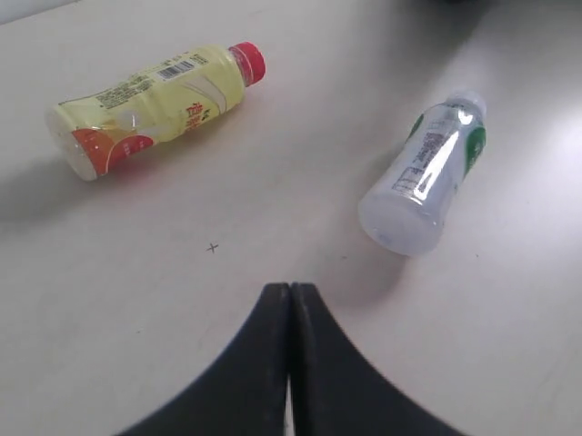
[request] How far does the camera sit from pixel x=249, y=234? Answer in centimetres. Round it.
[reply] roughly 37 cm
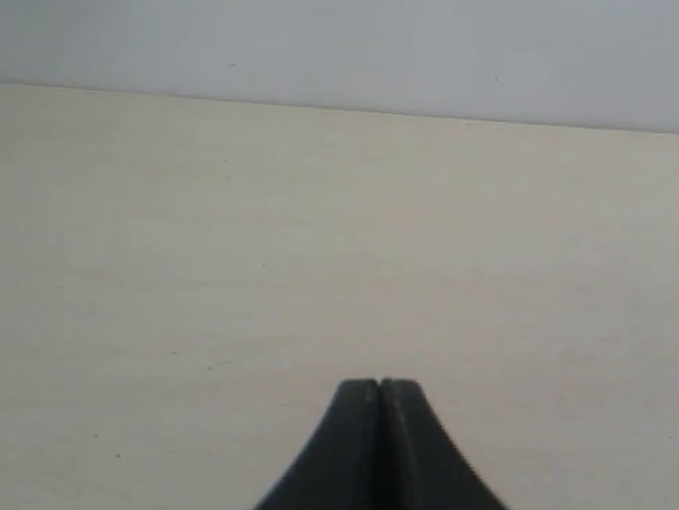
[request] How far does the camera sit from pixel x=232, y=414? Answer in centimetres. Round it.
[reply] roughly 35 cm
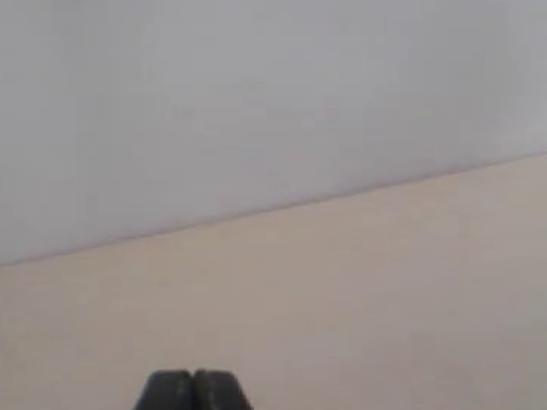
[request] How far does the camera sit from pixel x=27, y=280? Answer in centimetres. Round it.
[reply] roughly 66 cm
